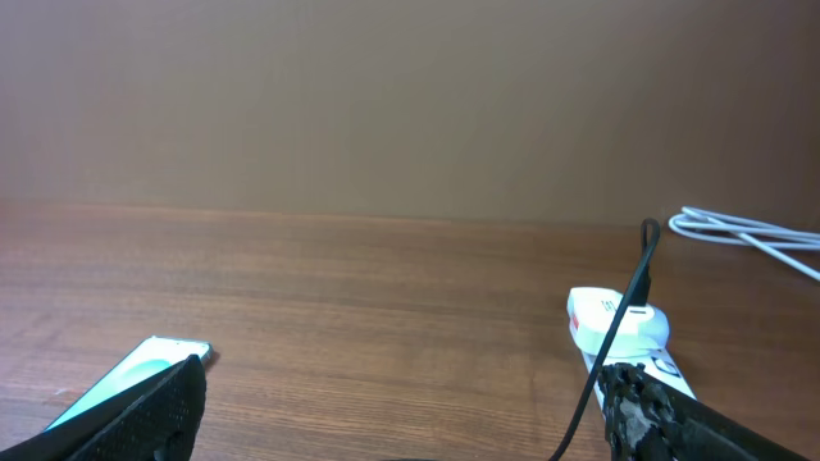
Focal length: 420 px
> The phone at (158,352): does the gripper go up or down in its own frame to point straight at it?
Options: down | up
down
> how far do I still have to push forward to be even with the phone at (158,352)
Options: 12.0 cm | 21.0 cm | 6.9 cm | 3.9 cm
21.0 cm
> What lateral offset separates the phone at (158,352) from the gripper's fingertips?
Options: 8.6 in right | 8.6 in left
8.6 in left
